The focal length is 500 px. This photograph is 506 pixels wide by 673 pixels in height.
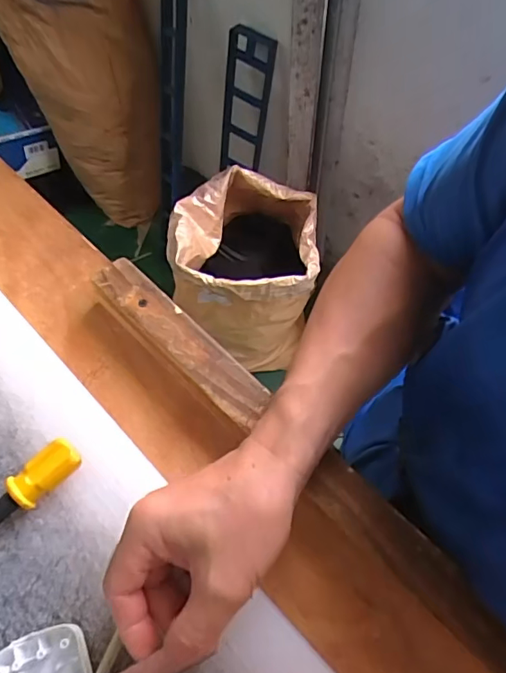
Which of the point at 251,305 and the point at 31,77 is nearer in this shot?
the point at 251,305

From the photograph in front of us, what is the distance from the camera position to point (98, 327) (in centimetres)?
47.5

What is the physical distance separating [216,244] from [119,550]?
0.976 m

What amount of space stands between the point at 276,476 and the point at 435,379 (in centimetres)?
12.2

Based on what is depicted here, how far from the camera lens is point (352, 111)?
3.529 feet

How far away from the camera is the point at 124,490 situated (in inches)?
14.24

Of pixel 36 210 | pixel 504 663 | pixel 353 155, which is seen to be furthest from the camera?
pixel 353 155

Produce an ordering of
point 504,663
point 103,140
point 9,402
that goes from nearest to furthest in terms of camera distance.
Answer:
point 504,663, point 9,402, point 103,140

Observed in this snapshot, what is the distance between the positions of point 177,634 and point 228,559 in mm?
52

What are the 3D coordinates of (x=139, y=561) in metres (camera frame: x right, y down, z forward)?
(-0.060, 0.119, 0.270)

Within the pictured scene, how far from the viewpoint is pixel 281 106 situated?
1.195 m

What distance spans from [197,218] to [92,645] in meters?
0.943

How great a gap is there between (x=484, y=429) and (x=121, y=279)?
1.034 feet

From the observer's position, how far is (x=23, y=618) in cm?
33.3

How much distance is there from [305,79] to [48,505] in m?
0.963

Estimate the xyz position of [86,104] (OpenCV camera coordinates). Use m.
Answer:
(-0.442, -0.616, 1.313)

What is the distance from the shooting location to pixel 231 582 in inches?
10.12

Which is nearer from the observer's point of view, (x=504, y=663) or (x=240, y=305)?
(x=504, y=663)

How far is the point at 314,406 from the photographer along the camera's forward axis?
29.9cm

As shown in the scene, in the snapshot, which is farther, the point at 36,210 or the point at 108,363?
the point at 36,210

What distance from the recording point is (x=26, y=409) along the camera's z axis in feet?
1.265

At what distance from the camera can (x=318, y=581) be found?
14.99 inches

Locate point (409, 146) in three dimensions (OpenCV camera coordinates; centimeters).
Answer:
(34.9, -42.5, 111.4)
